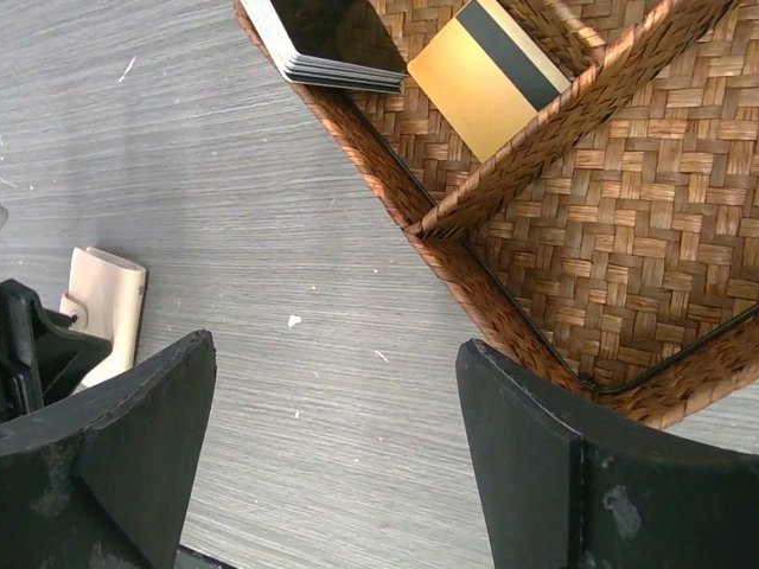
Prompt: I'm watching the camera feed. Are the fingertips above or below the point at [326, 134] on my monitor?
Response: Below

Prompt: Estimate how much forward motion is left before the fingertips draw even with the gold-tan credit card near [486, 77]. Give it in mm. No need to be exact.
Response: 164 millimeters

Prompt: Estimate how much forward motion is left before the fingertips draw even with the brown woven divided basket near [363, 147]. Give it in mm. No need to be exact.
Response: 121 millimeters

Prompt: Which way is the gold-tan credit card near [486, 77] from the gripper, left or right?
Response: Right

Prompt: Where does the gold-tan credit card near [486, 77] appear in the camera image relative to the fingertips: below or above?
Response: Above

